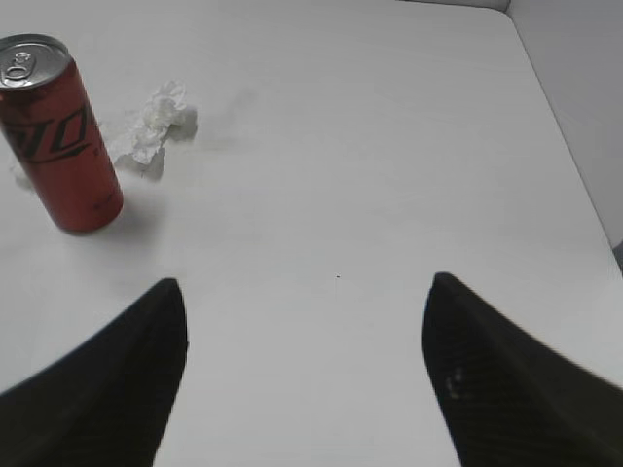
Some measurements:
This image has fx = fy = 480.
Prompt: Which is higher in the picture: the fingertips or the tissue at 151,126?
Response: the tissue at 151,126

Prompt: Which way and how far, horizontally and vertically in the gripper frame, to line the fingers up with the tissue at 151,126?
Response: left by 5.3 inches and down by 1.3 inches

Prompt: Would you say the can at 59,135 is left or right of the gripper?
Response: left

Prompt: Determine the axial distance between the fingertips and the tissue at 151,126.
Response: around 12.9 inches

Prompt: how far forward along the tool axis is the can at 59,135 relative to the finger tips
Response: around 7.6 inches

